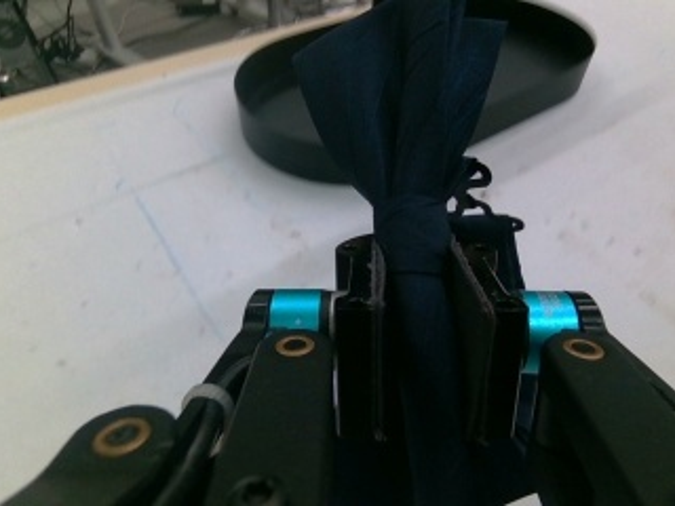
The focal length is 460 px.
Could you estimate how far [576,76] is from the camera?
33.3 cm

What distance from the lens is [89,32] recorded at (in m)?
1.806

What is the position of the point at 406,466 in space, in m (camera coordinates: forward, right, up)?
(0.085, 0.013, -0.040)

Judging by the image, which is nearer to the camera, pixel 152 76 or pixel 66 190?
pixel 66 190

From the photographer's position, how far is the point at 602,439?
0.162 ft

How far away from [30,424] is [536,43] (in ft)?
1.465

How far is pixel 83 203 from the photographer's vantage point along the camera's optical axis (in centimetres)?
26.5

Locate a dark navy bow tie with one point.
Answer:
(416, 135)

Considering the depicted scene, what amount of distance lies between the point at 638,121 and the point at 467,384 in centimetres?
34.8

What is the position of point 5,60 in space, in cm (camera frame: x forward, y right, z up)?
(133.1, -93.0, 54.3)

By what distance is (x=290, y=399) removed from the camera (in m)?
0.058

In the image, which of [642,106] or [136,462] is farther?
[642,106]

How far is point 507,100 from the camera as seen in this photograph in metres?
0.293

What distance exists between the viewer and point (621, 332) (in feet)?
0.676

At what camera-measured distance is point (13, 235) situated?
0.813ft

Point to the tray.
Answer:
(279, 117)

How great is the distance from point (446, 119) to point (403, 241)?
1.09 inches

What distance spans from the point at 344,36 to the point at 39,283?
0.663ft

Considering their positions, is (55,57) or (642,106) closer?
(642,106)
